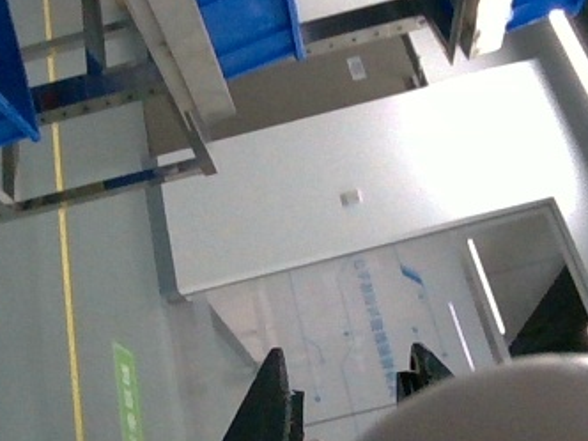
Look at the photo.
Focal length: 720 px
| the spot at pixel (252,427) or the spot at pixel (461,13) in front | spot at pixel (252,427) |
| the spot at pixel (431,18) or the spot at pixel (183,66) in front | spot at pixel (183,66) |
| the spot at pixel (153,48) or the spot at pixel (252,66) in front | spot at pixel (153,48) |
